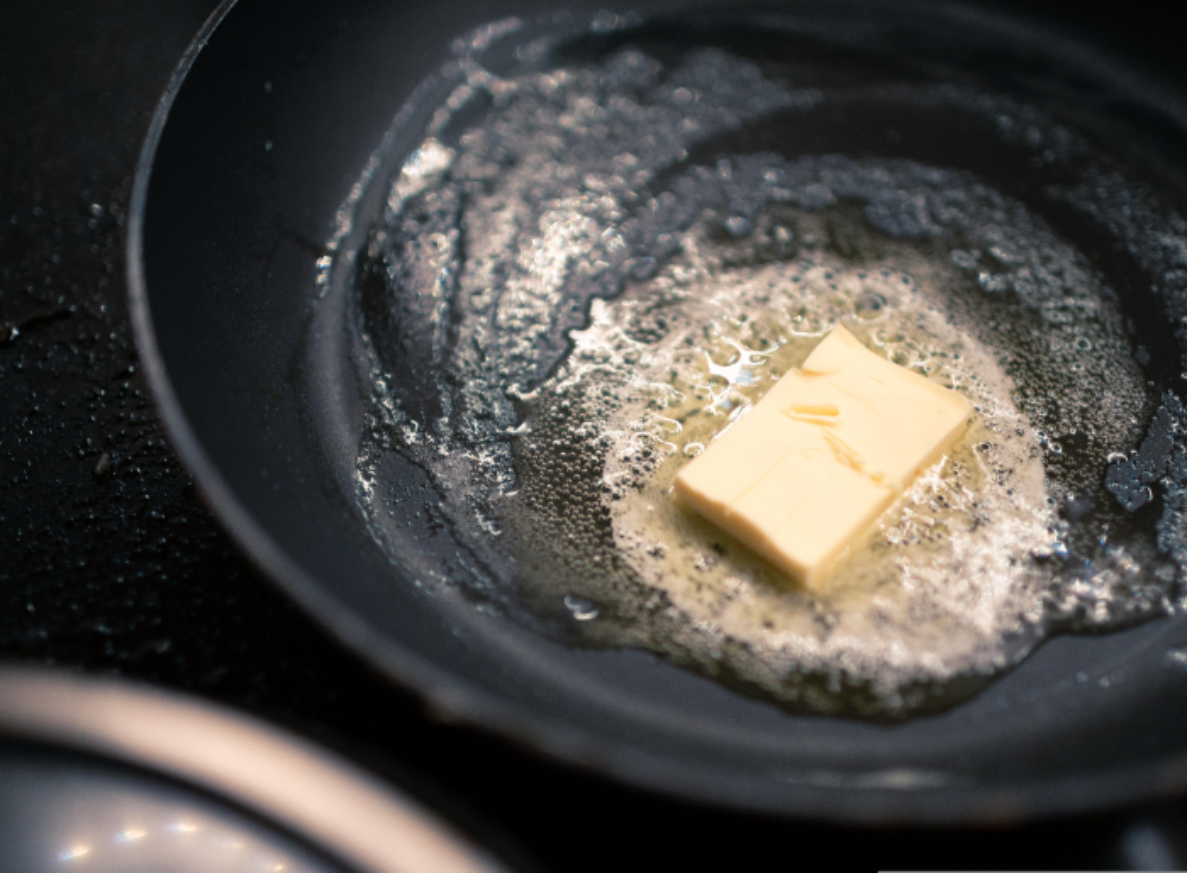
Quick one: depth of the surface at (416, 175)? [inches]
11.0 in
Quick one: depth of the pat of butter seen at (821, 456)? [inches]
8.6 in
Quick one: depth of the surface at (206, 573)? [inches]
8.4 in
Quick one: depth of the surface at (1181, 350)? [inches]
9.6 in
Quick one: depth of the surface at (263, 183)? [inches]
10.0 in
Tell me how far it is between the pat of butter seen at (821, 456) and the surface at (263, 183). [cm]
12.3 cm
